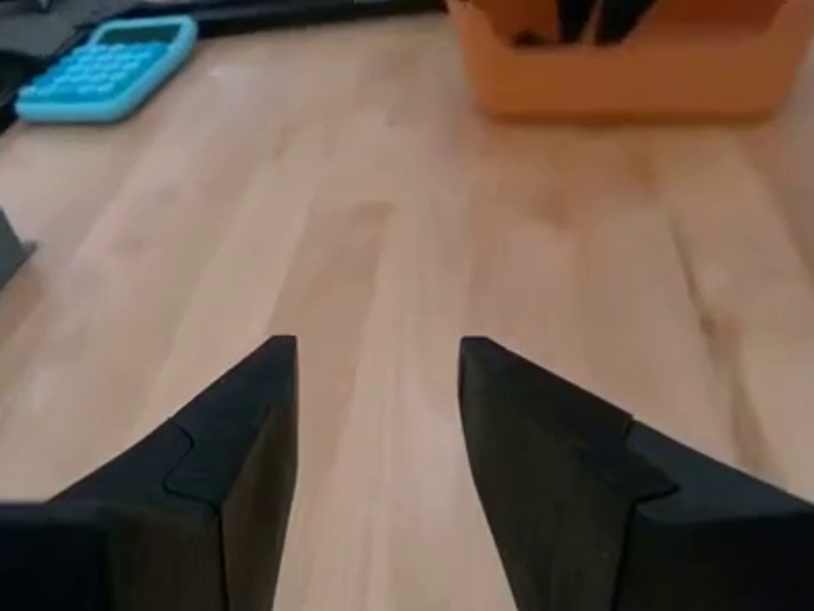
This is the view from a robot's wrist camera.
Is the tool tip left of the orange tray at (703,67)?
Answer:
yes
How far forward along the tool axis does the orange tray at (703,67) sit relative to the gripper's fingertips?
Answer:
around 279 mm
